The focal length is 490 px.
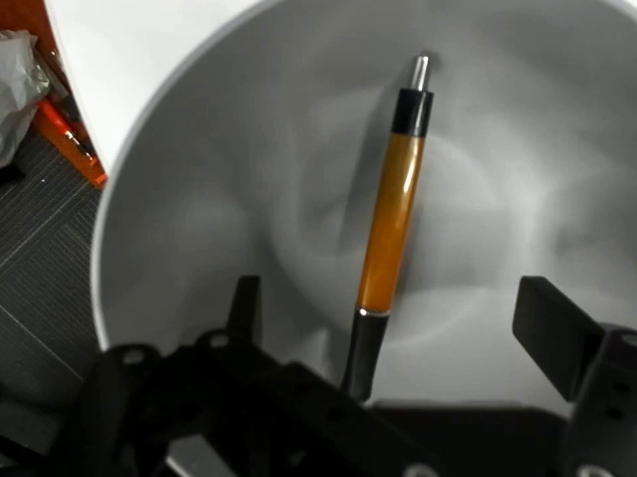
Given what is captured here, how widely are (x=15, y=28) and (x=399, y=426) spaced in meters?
1.02

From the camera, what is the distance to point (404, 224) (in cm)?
17.1

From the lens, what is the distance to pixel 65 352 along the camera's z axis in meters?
1.05

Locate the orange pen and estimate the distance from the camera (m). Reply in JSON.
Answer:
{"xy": [391, 218], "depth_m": 0.169}

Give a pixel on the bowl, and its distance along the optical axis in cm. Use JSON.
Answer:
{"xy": [186, 199], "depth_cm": 14.3}

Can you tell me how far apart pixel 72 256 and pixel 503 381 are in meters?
0.98

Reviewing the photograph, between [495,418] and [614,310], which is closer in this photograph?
[495,418]

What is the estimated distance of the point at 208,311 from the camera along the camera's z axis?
6.42 inches

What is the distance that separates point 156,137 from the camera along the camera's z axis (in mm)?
117

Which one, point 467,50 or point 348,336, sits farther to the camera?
point 348,336

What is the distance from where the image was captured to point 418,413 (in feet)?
0.31

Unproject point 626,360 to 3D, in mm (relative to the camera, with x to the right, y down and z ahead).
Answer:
(67, 27, 110)

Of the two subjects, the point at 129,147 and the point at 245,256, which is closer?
the point at 129,147

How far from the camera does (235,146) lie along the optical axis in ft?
0.48

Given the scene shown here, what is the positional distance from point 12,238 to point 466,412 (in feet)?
3.59

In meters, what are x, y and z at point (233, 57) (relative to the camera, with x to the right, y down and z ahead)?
(-0.020, -0.043, 0.116)

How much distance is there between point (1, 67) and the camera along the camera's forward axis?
0.77 m

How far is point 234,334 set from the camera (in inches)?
4.70
